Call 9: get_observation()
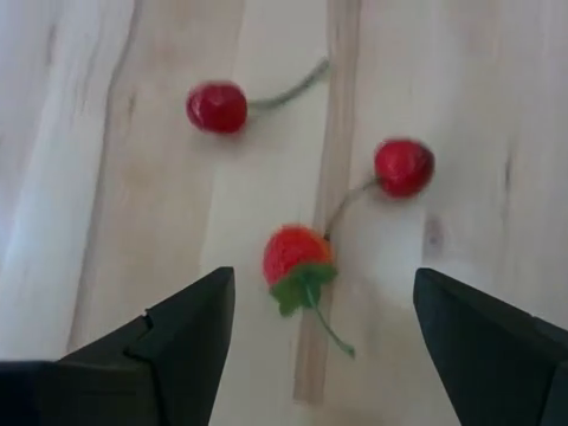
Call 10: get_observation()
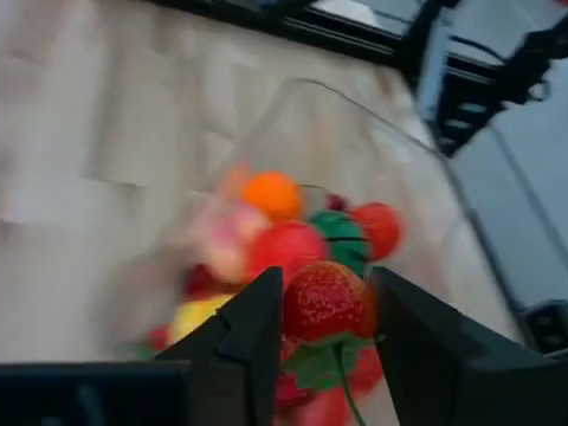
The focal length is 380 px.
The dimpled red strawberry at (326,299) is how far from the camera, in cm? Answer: 9.4 centimeters
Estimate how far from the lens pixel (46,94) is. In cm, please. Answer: 34.1 centimeters
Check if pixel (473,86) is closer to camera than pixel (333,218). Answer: no
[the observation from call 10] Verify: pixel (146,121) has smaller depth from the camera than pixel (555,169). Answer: yes
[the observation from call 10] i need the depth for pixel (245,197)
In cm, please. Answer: 32.6 centimeters
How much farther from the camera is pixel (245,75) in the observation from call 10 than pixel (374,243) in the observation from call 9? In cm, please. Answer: 30.6 centimeters
